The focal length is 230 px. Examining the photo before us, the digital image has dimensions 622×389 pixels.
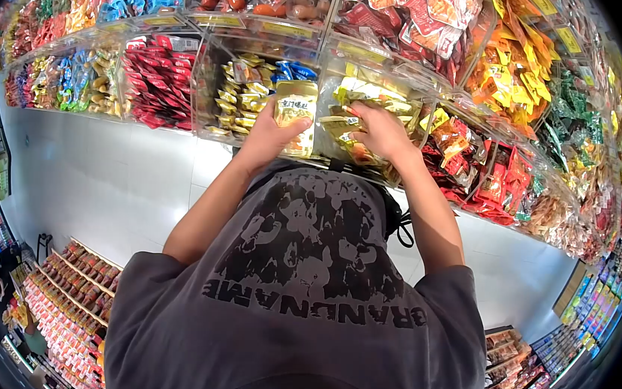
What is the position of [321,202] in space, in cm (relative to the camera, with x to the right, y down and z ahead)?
(1.7, 1.3, 35.7)

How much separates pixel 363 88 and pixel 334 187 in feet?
0.879

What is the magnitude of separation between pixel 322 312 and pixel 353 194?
0.268 m

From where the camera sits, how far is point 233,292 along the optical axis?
18.7 centimetres

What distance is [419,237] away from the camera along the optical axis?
1.235 feet

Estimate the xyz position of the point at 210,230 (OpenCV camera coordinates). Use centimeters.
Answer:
(-15.7, 5.7, 33.2)

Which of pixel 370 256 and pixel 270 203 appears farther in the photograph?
pixel 270 203

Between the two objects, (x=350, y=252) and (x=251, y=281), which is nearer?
(x=251, y=281)

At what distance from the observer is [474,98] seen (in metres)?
0.298

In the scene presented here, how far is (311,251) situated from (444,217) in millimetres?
238

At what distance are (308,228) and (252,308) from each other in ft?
0.469

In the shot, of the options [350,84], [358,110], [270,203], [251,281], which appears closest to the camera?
[251,281]

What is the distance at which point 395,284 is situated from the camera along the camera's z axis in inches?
8.88

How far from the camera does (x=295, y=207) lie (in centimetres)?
32.0

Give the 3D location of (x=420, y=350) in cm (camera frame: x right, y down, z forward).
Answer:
(10.4, 14.4, 15.9)

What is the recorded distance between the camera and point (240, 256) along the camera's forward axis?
228 millimetres

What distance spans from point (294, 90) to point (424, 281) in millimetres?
362

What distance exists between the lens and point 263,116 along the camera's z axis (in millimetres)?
352

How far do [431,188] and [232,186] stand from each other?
32.7cm

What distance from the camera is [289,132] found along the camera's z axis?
0.357 metres

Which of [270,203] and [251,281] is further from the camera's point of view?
[270,203]

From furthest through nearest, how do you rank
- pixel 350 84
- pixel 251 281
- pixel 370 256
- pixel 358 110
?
1. pixel 350 84
2. pixel 358 110
3. pixel 370 256
4. pixel 251 281

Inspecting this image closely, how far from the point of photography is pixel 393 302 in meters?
0.204
